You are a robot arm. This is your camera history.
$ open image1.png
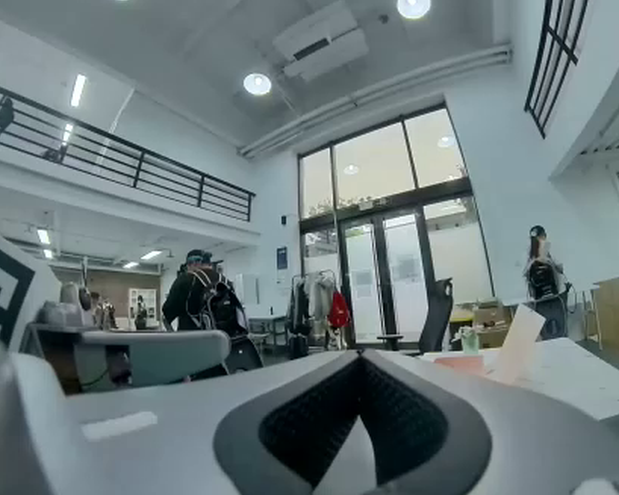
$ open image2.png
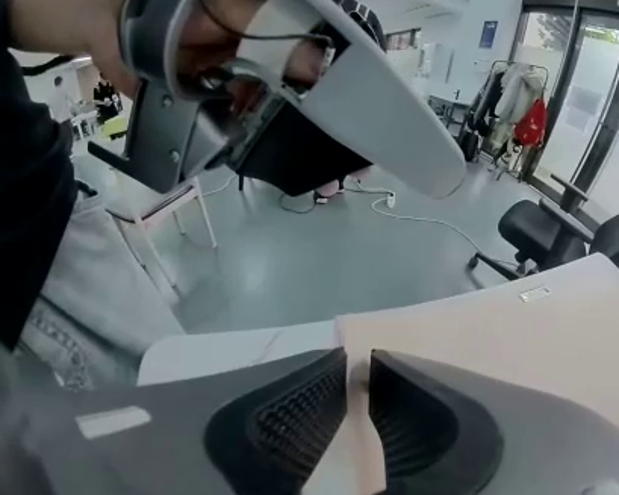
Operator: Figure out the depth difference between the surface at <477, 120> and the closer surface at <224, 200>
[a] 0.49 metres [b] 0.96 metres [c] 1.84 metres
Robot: a
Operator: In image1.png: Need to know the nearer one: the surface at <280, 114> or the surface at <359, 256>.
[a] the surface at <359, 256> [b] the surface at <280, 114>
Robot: a
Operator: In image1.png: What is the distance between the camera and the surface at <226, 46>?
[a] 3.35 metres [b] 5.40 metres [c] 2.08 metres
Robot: a
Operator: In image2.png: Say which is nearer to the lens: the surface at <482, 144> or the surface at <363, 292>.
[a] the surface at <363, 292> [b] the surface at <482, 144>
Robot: a
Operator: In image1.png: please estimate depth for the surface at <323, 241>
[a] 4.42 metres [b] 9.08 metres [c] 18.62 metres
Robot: a
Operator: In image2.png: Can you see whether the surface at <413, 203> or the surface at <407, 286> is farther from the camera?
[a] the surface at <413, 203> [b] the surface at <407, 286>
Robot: a
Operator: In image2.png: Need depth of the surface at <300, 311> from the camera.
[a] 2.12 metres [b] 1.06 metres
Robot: b
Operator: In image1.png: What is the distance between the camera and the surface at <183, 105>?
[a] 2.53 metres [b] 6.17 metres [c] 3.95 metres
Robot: c
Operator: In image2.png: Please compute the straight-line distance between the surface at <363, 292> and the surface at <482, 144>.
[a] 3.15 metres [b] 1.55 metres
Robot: a
